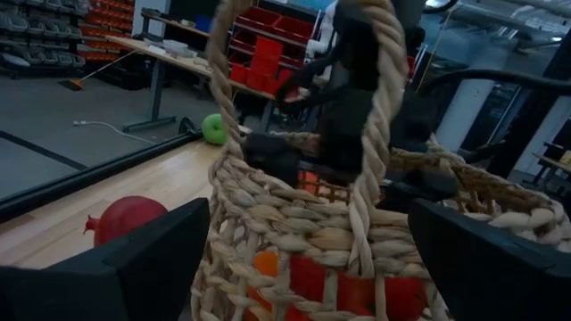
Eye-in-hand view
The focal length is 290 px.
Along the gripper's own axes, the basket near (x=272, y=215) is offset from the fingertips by 2 centimeters left, 2 centimeters down and 4 centimeters forward.
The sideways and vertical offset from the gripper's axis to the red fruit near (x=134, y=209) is 18 centimeters left and 10 centimeters down.
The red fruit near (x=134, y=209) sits 28 centimeters from the gripper's fingertips.
